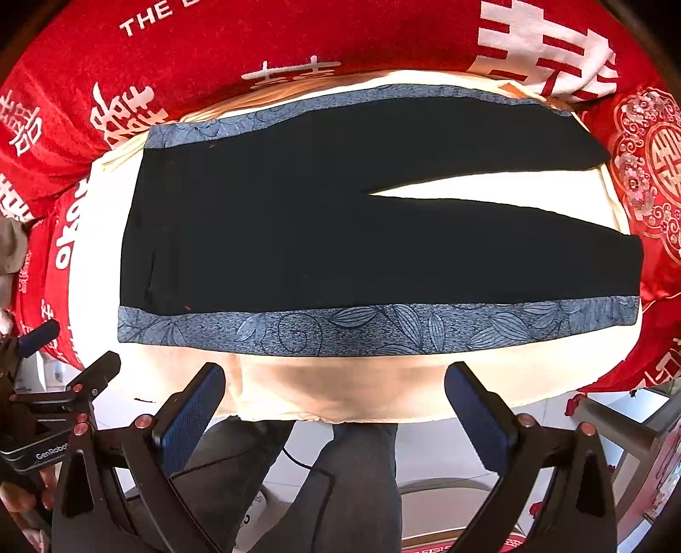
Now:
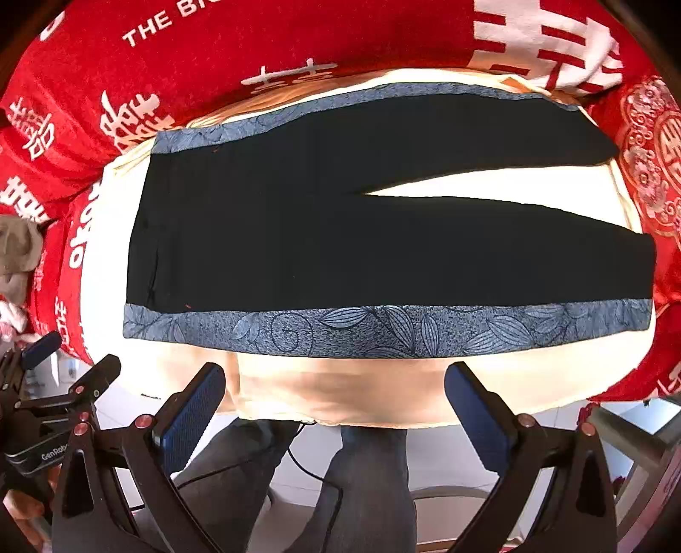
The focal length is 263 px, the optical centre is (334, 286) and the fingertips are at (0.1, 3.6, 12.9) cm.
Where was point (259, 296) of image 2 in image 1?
[264, 296]
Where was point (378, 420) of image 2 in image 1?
[383, 417]
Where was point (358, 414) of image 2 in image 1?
[365, 411]
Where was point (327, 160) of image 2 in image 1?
[331, 159]
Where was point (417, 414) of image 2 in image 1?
[422, 408]
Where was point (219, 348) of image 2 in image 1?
[222, 350]
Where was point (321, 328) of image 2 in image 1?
[330, 328]
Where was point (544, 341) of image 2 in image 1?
[541, 335]
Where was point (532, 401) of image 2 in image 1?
[525, 393]
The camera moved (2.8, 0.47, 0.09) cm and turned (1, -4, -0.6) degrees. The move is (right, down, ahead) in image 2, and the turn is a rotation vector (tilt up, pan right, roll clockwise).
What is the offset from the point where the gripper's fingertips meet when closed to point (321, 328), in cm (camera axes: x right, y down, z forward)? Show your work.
Same point in image 1: (330, 328)
Lens distortion: small
Corrected for the turn = (330, 328) rotated by (-1, 4, 0.6) degrees = (348, 333)
Disparity in x = 348 − 321 = 27 px
Pixels from centre = 348 − 334 = 14 px
Depth = (focal length × move right − pixels from centre × move ahead) ÷ disparity = (263 × 2.8 − 14 × 0.09) ÷ 27 = (736.4 − 1.26) ÷ 27 = 735.14 ÷ 27 = 27.2 cm
Right of the camera = (x − centre x) × depth ÷ focal length = (321 − 334) × 27.2 ÷ 263 = -1.3 cm
Down from the camera = (y − centre y) × depth ÷ focal length = (328 − 286) × 27.2 ÷ 263 = 4.3 cm
From the fingertips = (right, down, depth) − fingertips = (-1.3, 4.3, 27.2) − (0.1, 3.6, 12.9) = (-1.4, 0.7, 14.3) cm
Between the fingers? no
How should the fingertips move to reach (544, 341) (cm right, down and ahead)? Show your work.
Same point in image 1: (541, 335)
Lens distortion: too large to triangulate
Depth by eye ≈ 21.6 cm
Right of the camera ≈ 23.2 cm
Down from the camera ≈ 6.0 cm
From the fingertips = (right, down, depth) − fingertips = (23.2, 6.0, 21.6) − (0.1, 3.6, 12.9) = (23.1, 2.4, 8.7) cm
Between the fingers? no
